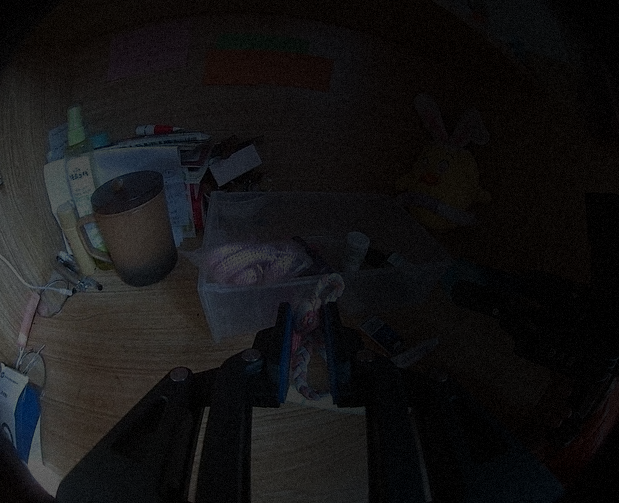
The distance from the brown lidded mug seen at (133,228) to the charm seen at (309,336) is 197 millimeters.
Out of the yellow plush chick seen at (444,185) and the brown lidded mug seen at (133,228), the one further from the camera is the yellow plush chick.
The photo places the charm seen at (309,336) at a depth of 120 millimeters.
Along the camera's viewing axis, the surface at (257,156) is 315 millimeters out.
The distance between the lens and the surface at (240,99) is 311 millimeters.
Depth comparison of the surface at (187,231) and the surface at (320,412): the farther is the surface at (187,231).
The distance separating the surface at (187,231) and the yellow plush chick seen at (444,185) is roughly 426 millimeters.
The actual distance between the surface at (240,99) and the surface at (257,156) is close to 111 millimeters.
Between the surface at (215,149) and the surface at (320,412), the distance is 374 millimeters.
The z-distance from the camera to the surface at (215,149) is 332 millimeters.
